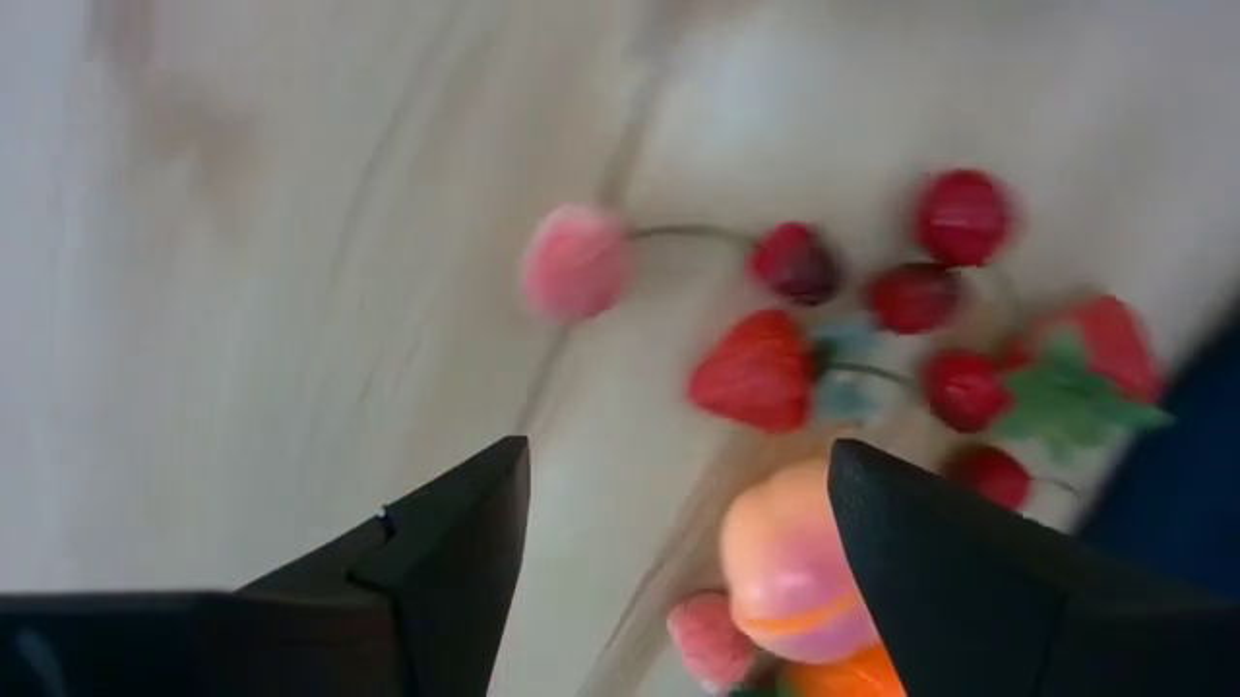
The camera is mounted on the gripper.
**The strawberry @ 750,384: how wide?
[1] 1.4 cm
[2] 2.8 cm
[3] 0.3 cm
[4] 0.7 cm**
[2]

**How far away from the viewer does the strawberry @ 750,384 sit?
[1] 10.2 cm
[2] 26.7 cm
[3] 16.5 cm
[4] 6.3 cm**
[3]

